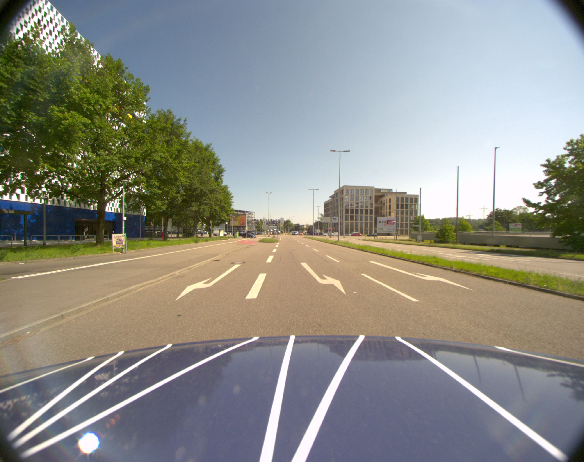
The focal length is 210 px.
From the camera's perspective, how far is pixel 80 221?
3419 cm

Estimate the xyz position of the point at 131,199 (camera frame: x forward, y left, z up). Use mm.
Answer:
(25088, 19789, 4184)

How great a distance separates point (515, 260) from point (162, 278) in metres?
20.5

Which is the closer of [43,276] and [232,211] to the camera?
[43,276]

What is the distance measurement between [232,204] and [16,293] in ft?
140

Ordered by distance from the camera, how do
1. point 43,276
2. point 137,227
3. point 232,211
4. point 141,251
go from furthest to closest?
point 232,211, point 137,227, point 141,251, point 43,276

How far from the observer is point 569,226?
58.9 ft

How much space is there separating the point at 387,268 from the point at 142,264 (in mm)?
11432

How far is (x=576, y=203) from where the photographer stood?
17420mm

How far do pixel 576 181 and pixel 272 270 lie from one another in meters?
25.5

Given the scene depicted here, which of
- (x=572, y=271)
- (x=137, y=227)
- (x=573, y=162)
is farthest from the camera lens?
(x=137, y=227)

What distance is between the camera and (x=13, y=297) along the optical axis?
4.96m

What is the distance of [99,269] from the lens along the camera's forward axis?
8.40 metres

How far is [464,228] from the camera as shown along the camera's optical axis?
203ft

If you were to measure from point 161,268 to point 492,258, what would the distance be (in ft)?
68.6

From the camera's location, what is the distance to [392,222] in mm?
56067

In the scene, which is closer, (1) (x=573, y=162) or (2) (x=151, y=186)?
(2) (x=151, y=186)

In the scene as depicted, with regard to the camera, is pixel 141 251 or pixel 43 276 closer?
pixel 43 276

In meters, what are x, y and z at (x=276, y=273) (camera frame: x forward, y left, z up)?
(8.37, 0.69, -1.65)

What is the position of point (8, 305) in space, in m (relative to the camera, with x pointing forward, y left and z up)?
(4.48, 6.22, -1.57)

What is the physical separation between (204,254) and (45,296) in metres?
9.92

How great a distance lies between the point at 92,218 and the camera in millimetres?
31038

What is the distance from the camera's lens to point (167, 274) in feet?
26.8
